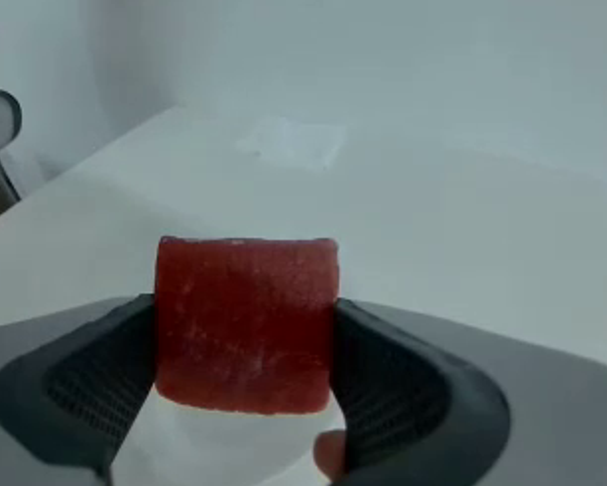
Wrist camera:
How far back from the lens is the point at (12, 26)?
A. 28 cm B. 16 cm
A
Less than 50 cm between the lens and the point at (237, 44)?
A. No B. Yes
B
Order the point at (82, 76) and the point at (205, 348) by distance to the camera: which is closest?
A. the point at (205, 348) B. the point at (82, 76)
A
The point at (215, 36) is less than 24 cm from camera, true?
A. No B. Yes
A
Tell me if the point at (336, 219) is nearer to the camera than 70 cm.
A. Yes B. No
A
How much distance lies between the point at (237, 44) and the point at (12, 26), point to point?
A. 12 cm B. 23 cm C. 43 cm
C
